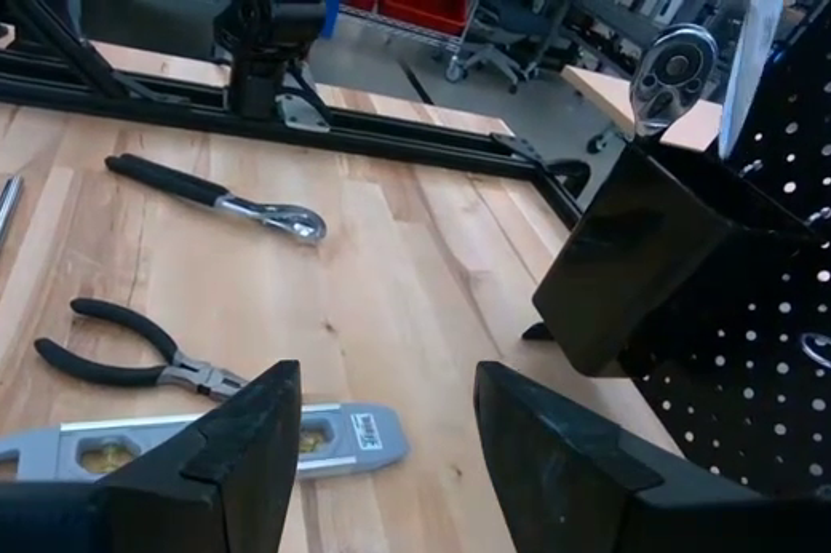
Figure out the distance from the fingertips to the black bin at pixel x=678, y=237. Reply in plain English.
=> Straight-line range from the fingertips to the black bin: 9 inches.
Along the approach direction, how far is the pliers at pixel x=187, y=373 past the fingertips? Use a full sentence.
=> Counting only the direction the gripper points, the pliers at pixel x=187, y=373 are ahead of the jaw tips by 7 inches.
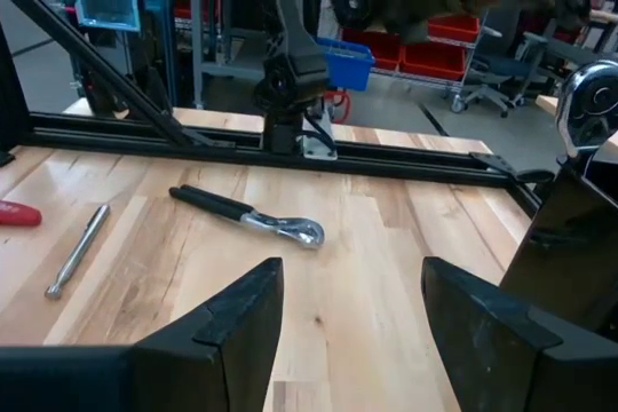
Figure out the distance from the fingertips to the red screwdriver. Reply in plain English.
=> Straight-line range from the fingertips to the red screwdriver: 17 inches.
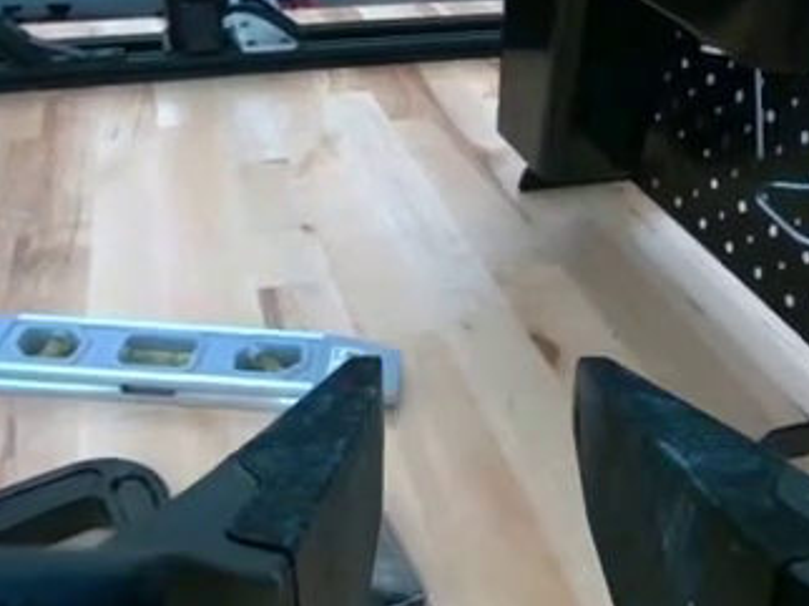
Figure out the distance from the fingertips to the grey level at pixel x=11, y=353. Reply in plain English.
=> Straight-line range from the fingertips to the grey level at pixel x=11, y=353: 13 inches.
